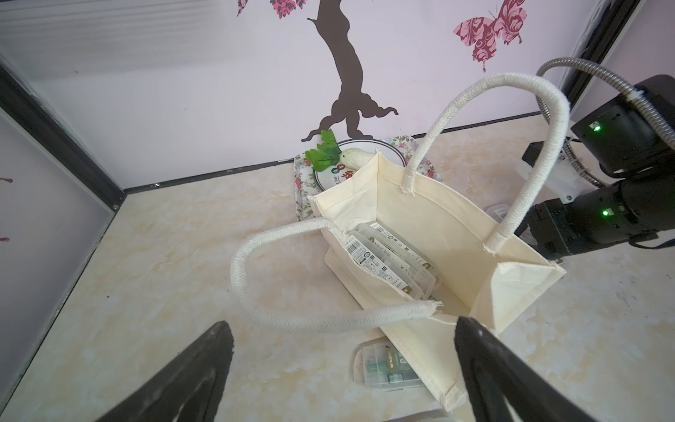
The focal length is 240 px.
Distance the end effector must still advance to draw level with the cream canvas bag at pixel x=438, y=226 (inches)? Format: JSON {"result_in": 7.8}
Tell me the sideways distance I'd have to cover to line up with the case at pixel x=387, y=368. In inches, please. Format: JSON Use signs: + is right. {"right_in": 2.2}
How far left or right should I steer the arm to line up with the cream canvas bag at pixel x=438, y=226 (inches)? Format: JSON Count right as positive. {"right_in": 5.0}
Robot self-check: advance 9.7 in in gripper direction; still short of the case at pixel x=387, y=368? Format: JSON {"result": false}
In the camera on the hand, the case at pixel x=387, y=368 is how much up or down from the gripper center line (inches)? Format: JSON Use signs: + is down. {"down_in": 7.9}
